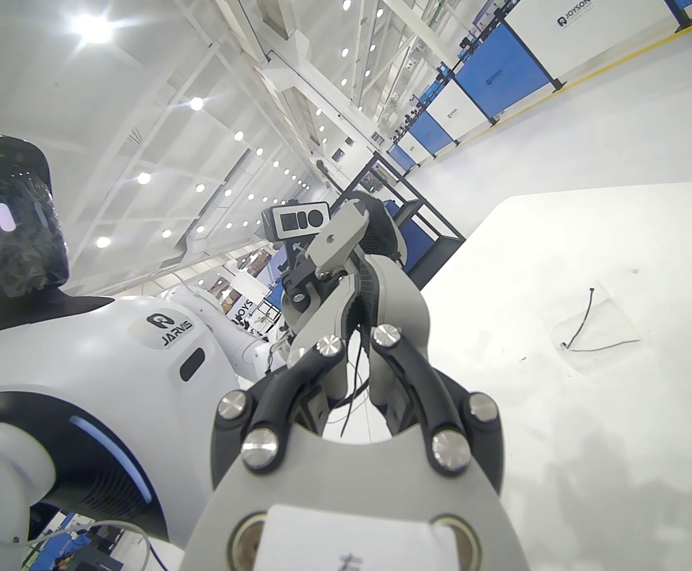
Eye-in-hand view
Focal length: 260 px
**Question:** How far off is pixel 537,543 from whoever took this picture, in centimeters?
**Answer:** Around 25.2 cm

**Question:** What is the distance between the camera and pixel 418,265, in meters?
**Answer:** Around 1.697 m

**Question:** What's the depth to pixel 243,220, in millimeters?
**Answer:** Around 6578 mm

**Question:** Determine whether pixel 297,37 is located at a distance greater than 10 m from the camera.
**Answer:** No

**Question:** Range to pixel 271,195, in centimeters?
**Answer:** Around 656.1 cm

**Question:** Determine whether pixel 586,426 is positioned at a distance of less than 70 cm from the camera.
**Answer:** Yes

